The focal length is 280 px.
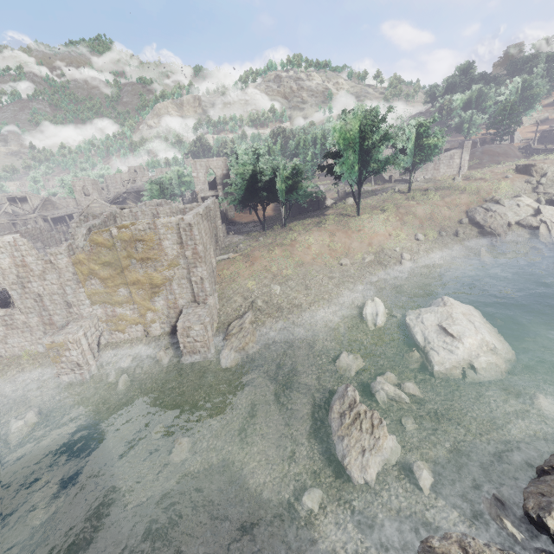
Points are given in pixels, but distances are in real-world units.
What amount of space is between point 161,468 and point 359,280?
21712 mm

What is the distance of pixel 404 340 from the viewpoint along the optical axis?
20.1 m

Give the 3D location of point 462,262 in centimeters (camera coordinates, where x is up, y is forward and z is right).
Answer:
(152, 2942, 1972)

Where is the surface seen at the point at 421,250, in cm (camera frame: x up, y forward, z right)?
(298, 3130, 1628)

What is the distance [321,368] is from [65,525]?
15050 millimetres

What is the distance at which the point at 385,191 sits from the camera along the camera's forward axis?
4519 cm

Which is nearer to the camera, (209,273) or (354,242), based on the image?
(209,273)

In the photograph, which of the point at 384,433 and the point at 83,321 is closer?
the point at 384,433

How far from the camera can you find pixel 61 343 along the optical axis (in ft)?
64.8

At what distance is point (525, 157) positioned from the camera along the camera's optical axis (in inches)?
1999

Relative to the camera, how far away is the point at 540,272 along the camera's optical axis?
27.1 meters

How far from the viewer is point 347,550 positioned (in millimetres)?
10031

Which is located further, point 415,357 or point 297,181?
point 297,181

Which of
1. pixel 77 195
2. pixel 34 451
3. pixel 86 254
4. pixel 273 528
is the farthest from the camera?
pixel 77 195

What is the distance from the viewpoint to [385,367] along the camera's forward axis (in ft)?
59.2

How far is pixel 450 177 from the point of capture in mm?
45812

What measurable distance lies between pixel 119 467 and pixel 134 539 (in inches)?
161

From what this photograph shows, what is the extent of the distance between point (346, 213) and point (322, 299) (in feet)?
54.8

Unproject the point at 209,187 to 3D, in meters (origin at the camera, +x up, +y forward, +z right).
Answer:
(17.43, 53.88, -13.05)

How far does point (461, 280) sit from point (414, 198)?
1589 cm

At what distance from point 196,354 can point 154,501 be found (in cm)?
913

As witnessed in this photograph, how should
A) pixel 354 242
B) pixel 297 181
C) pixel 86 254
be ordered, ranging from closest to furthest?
pixel 86 254
pixel 354 242
pixel 297 181

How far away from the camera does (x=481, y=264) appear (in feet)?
94.4
